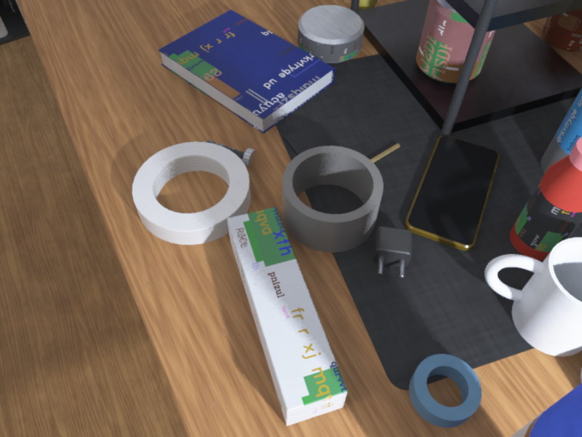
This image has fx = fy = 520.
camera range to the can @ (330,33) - 65 centimeters
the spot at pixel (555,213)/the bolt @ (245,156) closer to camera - the spot at pixel (555,213)
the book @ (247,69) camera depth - 62 centimeters
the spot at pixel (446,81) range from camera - 62 centimeters
